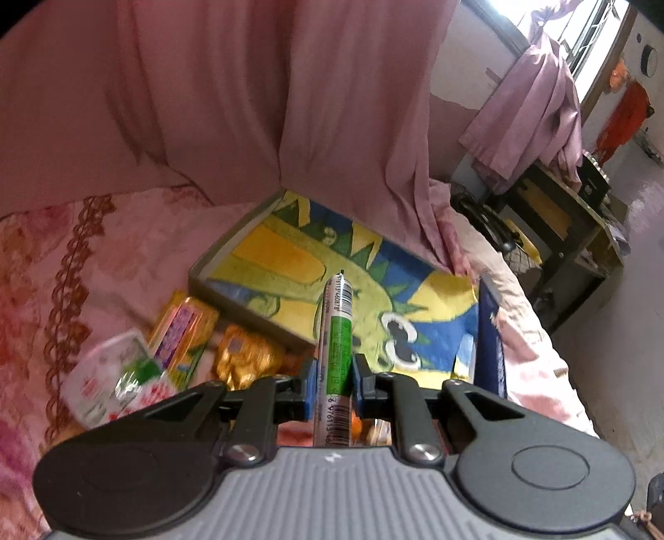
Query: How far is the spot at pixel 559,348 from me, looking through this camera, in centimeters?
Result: approx. 155.2 centimeters
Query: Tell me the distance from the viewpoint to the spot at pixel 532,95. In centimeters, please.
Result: approx. 57.4 centimeters
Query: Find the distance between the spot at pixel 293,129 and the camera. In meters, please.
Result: approx. 0.488 meters
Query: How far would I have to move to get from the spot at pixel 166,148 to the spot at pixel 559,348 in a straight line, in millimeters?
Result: approx. 2138 millimeters
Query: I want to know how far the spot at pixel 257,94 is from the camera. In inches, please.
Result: approx. 16.9 inches
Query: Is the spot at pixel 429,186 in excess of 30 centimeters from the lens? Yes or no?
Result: yes
